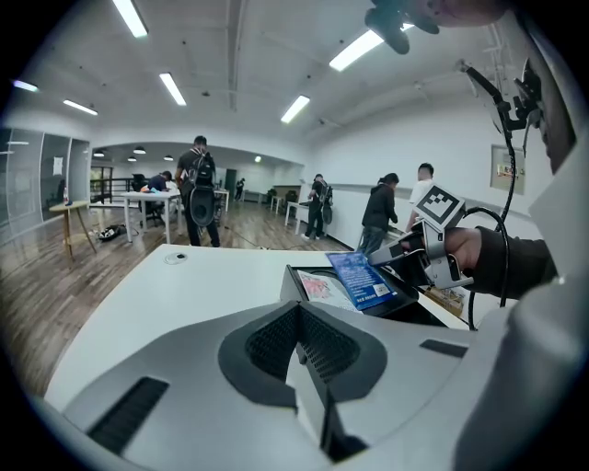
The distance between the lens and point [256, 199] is 5.64 metres.
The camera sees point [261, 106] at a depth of 2.90 metres.
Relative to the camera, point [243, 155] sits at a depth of 4.62 metres.
